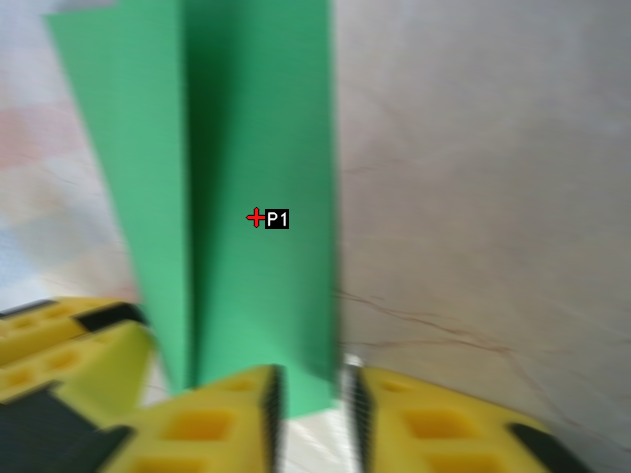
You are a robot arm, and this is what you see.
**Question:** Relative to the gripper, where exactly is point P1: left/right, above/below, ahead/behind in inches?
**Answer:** left by 0.5 / up by 1.5 / forward by 0.4

